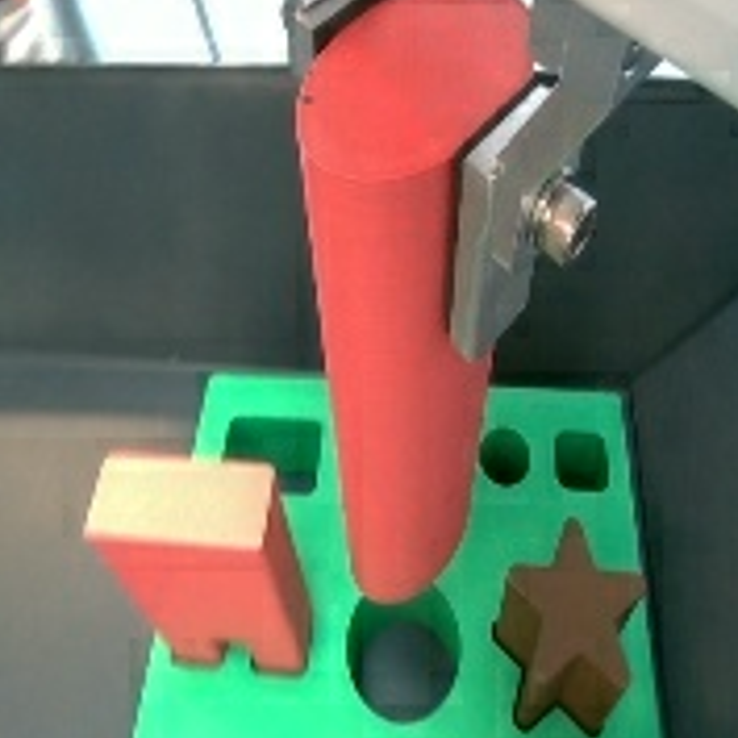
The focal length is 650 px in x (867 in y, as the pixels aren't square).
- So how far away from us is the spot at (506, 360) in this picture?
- Roughly 0.417 m
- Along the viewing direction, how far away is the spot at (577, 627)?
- Roughly 0.247 m
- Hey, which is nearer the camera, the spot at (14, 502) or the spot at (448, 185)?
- The spot at (448, 185)
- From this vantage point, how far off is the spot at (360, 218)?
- Roughly 0.129 m
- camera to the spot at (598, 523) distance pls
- Roughly 0.319 m
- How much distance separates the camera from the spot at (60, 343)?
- Roughly 0.447 m
